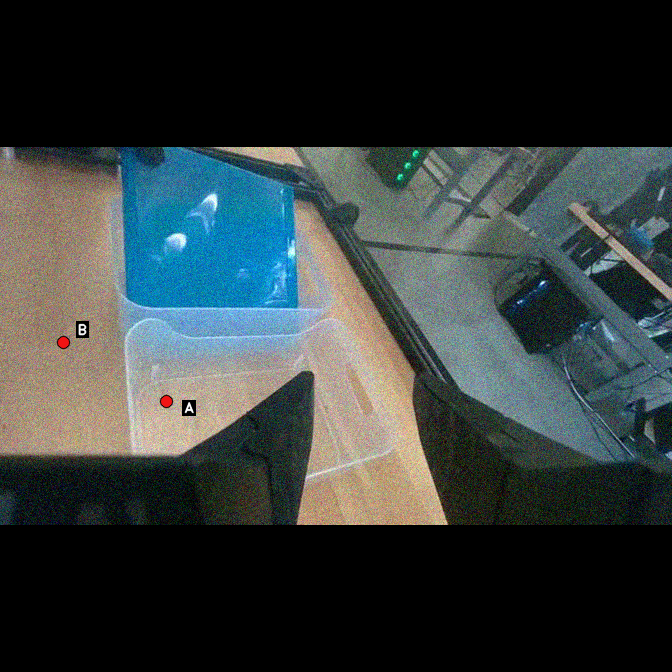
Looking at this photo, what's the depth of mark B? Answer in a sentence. Its depth is about 289 mm.
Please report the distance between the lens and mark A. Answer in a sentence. It's roughly 301 mm from the lens.
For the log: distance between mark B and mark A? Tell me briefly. About 99 mm, straight-line.
